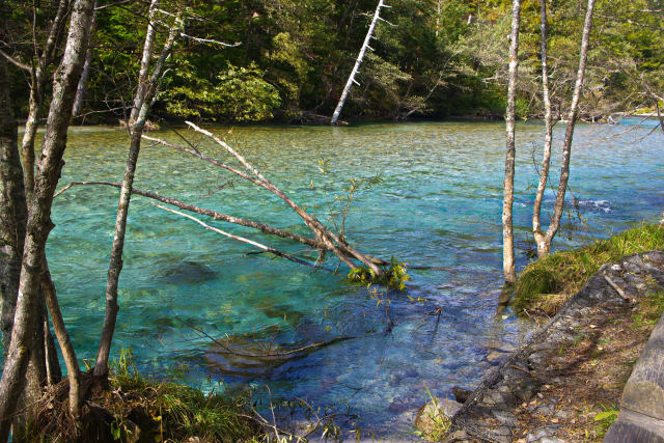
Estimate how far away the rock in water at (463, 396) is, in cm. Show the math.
Edge pixels: (452, 388), (471, 394)
True span ≈ 16.3 cm
Span in pixels = √((471 − 452)² + (394 − 388)²) = 20 px
Focal length ≈ 500 px
Distance from the camera = focal length × true span / span in pixels = 500 × 16.3 / 20 = 407.5 cm
